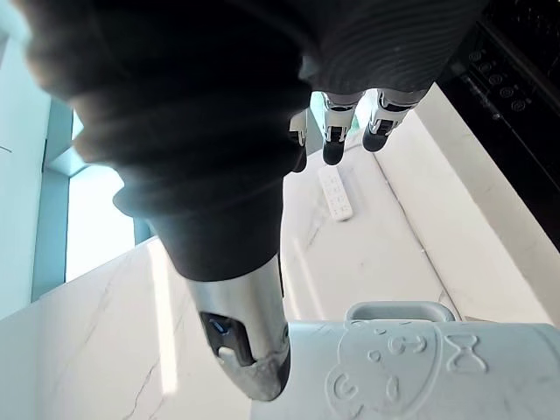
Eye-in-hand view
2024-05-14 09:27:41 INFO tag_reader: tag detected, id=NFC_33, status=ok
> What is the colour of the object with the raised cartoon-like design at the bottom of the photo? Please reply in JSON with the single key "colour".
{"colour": "white"}
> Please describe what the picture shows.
The picture shows a black and silver robotic hand above a pale, marble-like surface, with a light-coloured object bearing a raised cartoon-like design and a small white object resembling a power strip or remote control.
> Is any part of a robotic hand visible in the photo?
Yes, it is.
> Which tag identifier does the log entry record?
The log entry records the tag identifier NFC_33.
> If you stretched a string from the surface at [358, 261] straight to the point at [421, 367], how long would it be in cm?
~62.6cm
